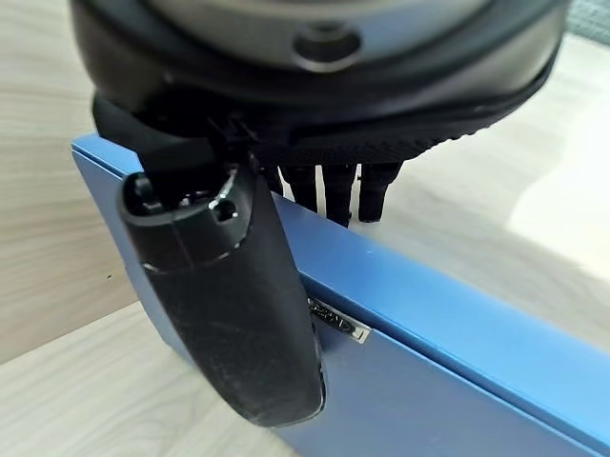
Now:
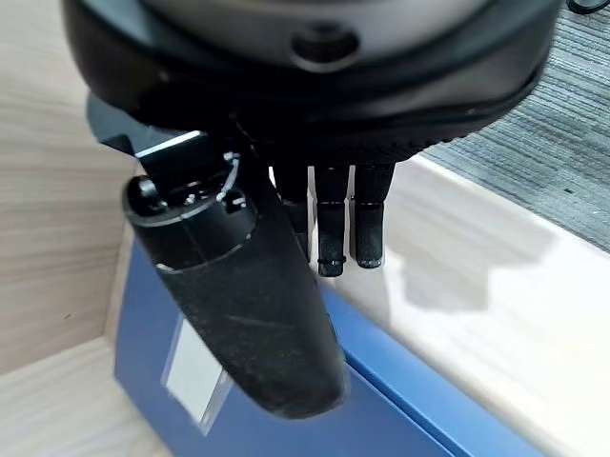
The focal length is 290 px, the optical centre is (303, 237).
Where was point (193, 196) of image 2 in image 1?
on the gripper
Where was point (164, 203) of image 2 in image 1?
on the gripper
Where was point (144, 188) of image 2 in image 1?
on the gripper
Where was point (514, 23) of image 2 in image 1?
on the gripper
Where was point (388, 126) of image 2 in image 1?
on the gripper
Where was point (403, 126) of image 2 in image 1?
on the gripper
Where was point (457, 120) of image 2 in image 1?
on the gripper
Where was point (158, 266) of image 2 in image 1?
on the gripper
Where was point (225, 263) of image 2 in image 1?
on the gripper
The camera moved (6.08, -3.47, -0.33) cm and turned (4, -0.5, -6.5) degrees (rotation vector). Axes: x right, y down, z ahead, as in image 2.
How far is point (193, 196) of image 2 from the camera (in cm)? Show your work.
Same point in image 1: it moves with the camera, so can't triangulate
Depth: about 6.0 cm
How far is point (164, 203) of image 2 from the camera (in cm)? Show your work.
Same point in image 1: it moves with the camera, so can't triangulate
Depth: about 6.2 cm
